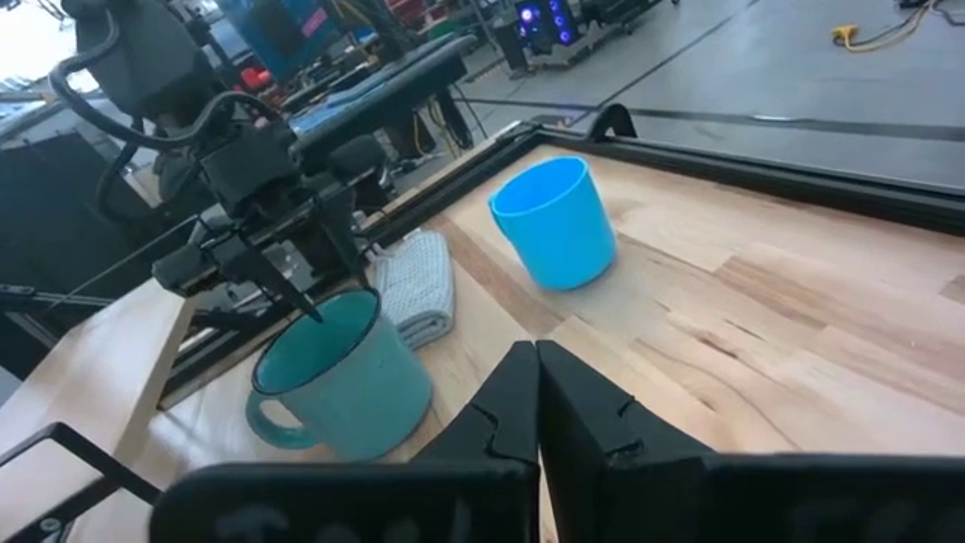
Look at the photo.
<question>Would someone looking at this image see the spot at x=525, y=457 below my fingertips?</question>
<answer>yes</answer>
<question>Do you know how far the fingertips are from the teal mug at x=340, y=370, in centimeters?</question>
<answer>24.5 cm</answer>
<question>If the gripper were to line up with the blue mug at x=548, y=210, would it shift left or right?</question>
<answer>right</answer>
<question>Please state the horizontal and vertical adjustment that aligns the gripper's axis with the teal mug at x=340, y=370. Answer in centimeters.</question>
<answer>left by 10.7 cm and down by 11.8 cm</answer>
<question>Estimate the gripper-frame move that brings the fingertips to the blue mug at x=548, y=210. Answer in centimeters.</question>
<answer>right by 3.8 cm, down by 3.1 cm and forward by 27.5 cm</answer>
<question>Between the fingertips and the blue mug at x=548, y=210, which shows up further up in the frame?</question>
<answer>the blue mug at x=548, y=210</answer>
